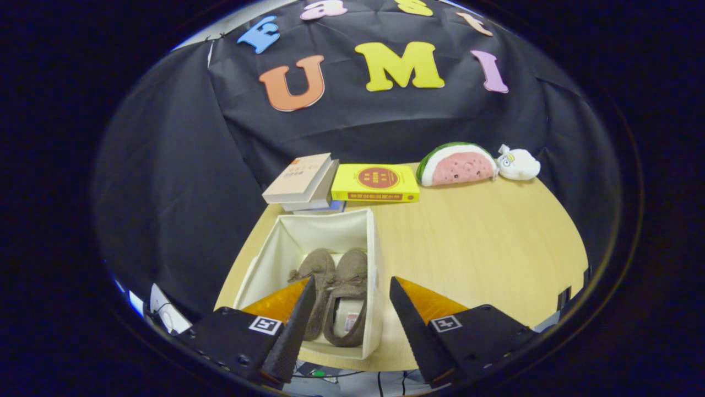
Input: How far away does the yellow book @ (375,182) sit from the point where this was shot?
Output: About 55.2 cm.
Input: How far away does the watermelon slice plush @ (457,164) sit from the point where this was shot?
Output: About 50.6 cm.
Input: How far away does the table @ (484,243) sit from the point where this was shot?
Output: About 34.4 cm.
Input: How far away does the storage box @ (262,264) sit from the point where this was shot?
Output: About 25.3 cm.
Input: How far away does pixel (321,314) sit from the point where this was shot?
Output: About 25.3 cm.
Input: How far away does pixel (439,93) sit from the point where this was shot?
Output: About 59.6 cm.
